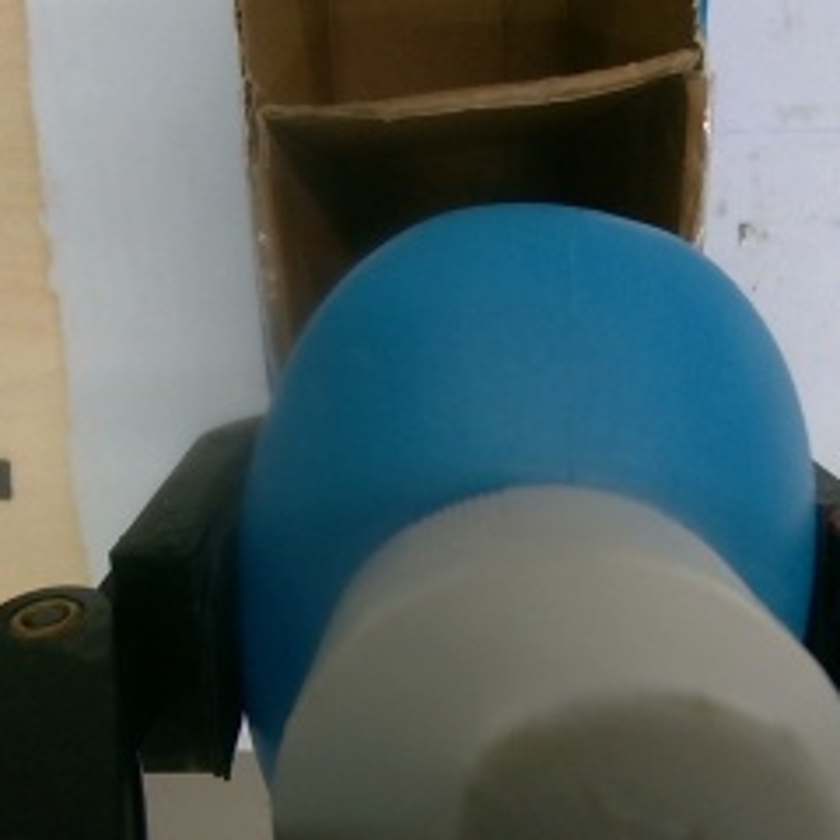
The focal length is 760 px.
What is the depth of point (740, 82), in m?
0.312
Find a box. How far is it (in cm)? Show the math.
Location: (432, 106)
Endpoints: (254, 182), (700, 149)
Span in pixels = √((700 − 254)² + (182 − 149)²) = 447 px
Actual span ≈ 9.9 cm
Depth = focal length × actual span ÷ span in pixels = 760 × 9.9 ÷ 447 = 16.8 cm
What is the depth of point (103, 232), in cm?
34.7
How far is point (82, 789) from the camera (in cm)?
5.3
